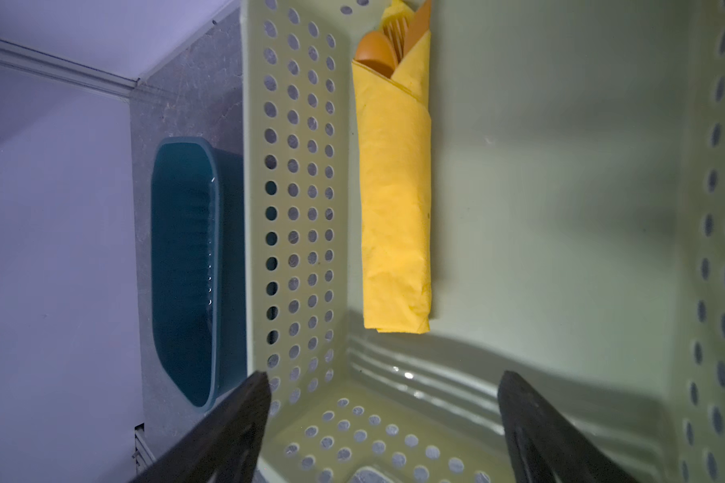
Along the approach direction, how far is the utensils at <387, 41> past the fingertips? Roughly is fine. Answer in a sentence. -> The forward offset of the utensils at <387, 41> from the gripper's fingertips along the tool axis is 14 centimeters.
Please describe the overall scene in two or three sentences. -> A pale green plastic basket with perforated sides holds a yellow napkin wrapped around orange-toned cutlery. A teal plastic container rests on a grey surface beside the basket, next to a white surface. Two dark gripper fingers are visible at the bottom of the view.
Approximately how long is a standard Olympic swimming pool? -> A standard Olympic swimming pool is 50 metres long.
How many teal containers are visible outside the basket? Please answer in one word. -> One
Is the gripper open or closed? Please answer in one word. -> Open
